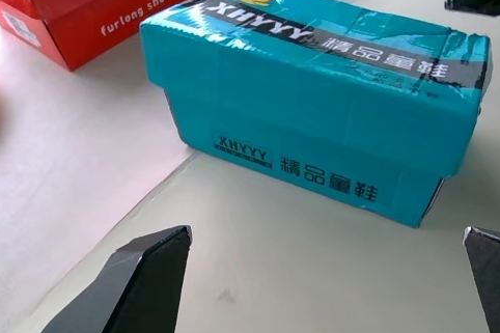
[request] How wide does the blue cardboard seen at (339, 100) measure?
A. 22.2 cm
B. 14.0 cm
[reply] B. 14.0 cm
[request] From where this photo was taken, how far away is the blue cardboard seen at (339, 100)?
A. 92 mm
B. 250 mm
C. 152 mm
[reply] B. 250 mm
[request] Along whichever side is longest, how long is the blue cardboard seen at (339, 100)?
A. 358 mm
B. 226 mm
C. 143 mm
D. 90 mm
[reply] B. 226 mm
